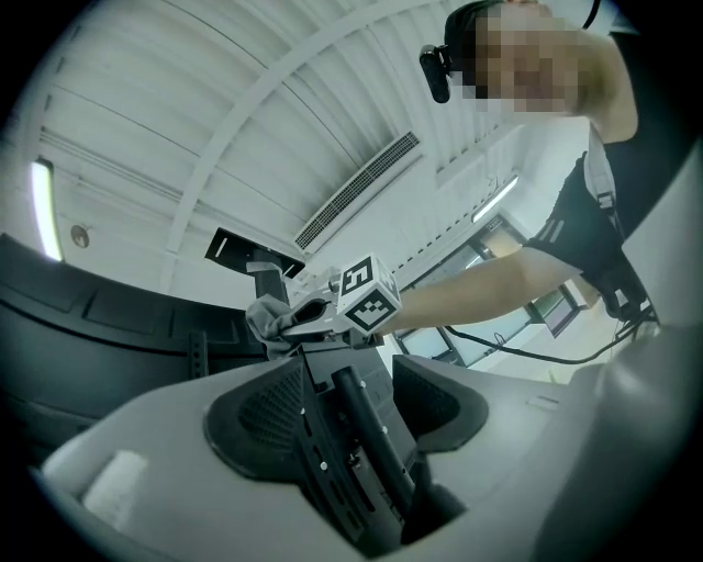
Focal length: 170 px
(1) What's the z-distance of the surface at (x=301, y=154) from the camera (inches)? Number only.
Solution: 43.2
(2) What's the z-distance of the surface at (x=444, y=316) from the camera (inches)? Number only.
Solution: 10.0
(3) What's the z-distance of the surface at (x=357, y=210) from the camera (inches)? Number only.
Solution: 57.3
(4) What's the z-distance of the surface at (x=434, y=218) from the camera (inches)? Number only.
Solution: 103.7
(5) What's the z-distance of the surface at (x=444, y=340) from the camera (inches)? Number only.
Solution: 122.7
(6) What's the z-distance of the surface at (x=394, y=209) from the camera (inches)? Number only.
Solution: 63.0
